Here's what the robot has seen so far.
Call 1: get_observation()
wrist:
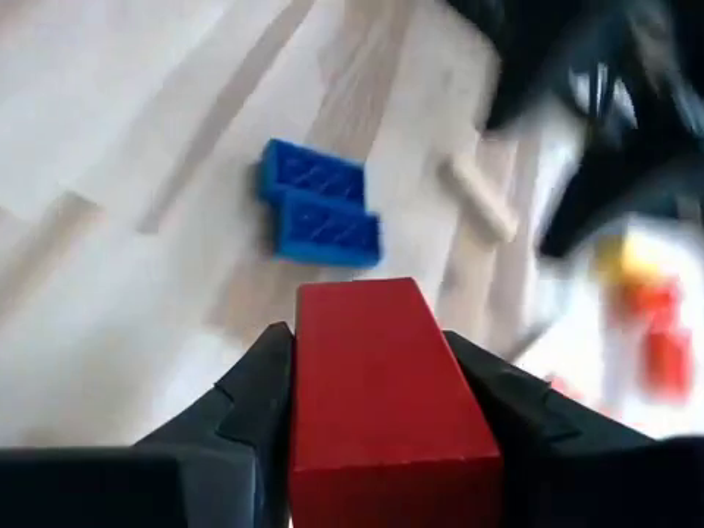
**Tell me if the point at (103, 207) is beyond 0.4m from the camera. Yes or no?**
No.

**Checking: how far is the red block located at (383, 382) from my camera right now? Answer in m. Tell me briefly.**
Roughly 0.080m from the viewpoint.

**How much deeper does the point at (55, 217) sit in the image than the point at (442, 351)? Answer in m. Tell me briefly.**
0.126m.

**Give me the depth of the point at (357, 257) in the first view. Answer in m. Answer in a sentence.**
It's roughly 0.282m from the lens.

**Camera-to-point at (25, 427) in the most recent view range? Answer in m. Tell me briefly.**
Maybe 0.185m.

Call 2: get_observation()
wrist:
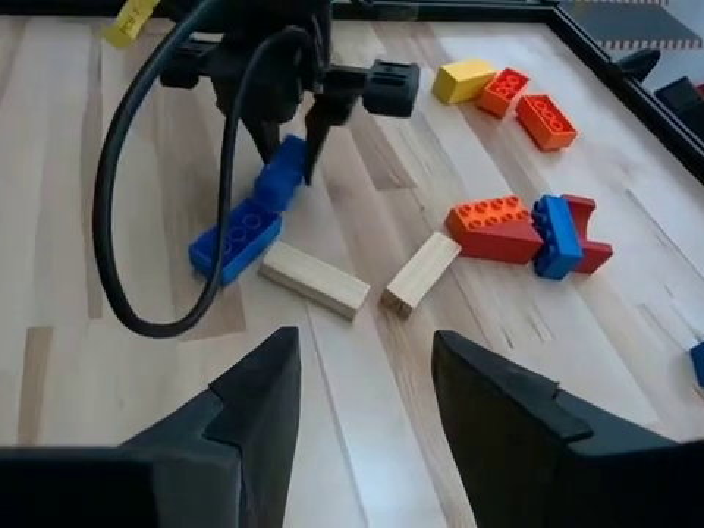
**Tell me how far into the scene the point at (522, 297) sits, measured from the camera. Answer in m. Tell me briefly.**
Looks like 0.377m.

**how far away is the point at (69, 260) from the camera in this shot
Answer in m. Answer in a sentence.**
Its depth is about 0.316m.

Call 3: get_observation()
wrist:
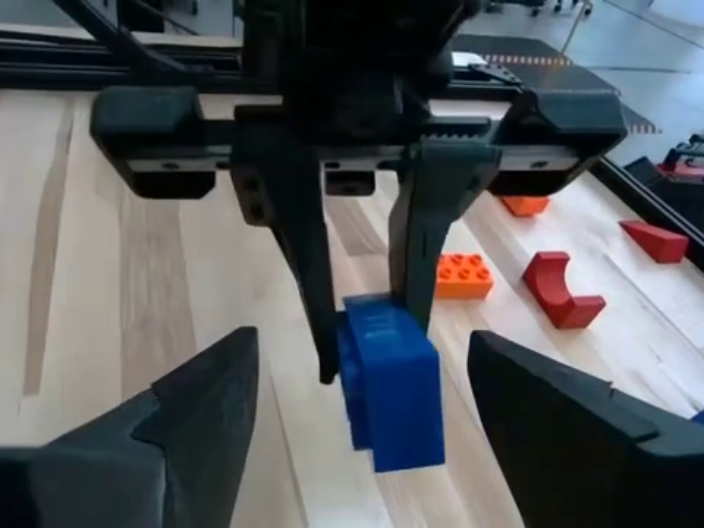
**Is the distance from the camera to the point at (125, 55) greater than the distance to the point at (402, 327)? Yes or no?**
Yes.

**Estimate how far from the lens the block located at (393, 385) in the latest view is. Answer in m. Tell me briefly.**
Maybe 0.122m.

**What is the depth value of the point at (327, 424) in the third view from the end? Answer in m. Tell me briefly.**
Roughly 0.070m from the viewpoint.

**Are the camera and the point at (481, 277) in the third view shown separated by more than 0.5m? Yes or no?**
No.

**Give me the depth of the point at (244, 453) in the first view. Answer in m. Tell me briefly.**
0.056m or so.

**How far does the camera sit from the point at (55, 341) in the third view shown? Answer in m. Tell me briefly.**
Approximately 0.286m.

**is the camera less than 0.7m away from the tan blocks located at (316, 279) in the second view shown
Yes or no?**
Yes.

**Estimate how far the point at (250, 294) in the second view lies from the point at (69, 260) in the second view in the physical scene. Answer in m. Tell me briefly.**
About 0.126m, straight-line.

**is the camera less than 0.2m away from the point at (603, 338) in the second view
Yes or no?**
No.

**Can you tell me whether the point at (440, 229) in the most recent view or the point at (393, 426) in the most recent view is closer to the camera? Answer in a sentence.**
The closer one is the point at (393, 426) in the most recent view.

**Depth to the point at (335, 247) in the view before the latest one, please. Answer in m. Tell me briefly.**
Around 0.370m.

